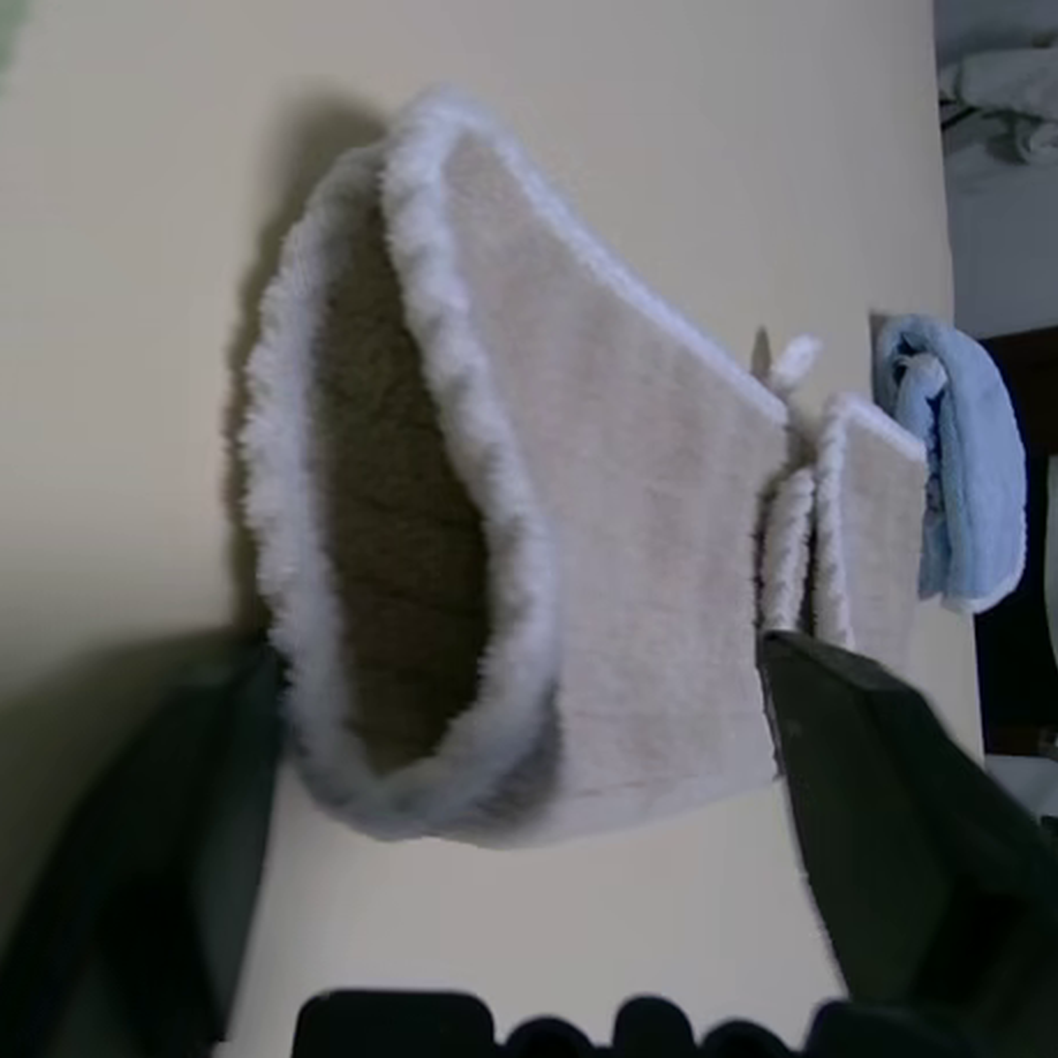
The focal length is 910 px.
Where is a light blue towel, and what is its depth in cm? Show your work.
Location: (934, 379)
Edge pixels: (924, 316), (992, 605)
Size in pixels = √((992 − 924)² + (605 − 316)²) = 297 px
Physical size ≈ 14.5 cm
Distance from the camera = focal length × physical size / size in pixels = 910 × 14.5 / 297 = 44.4 cm
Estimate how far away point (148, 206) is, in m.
0.11
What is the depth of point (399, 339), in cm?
13.2
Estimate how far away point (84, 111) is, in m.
0.10
